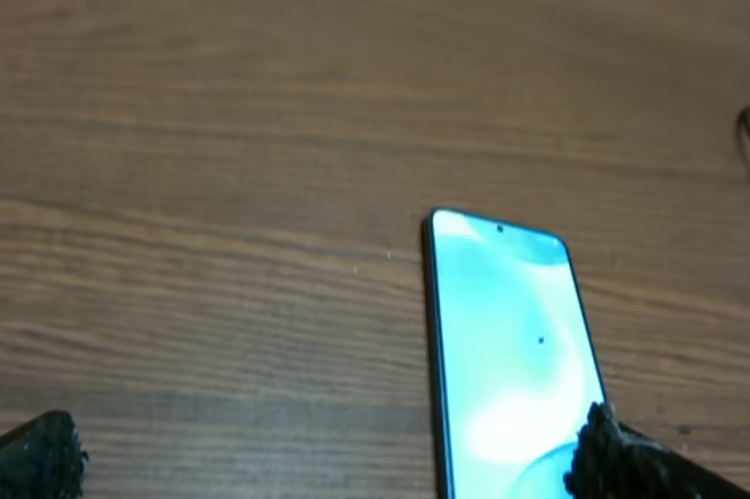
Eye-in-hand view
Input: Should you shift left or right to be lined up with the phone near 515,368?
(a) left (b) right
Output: b
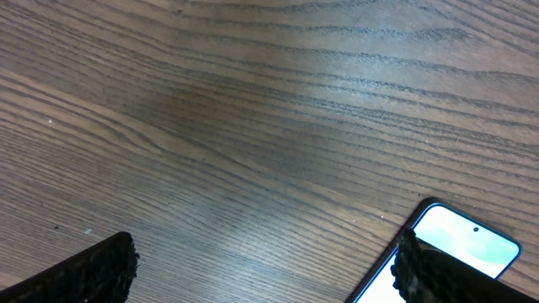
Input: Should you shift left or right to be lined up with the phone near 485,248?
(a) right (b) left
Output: a
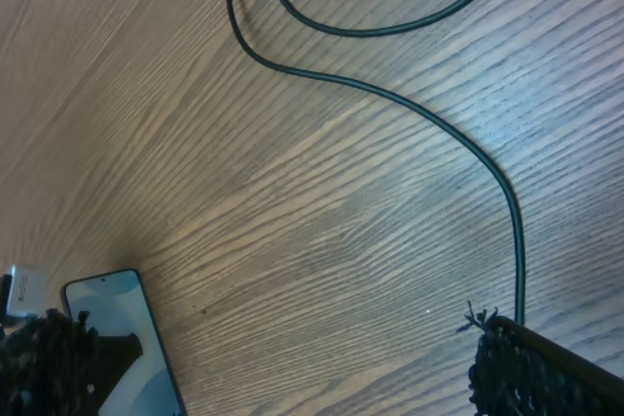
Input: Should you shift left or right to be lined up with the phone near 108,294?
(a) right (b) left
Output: b
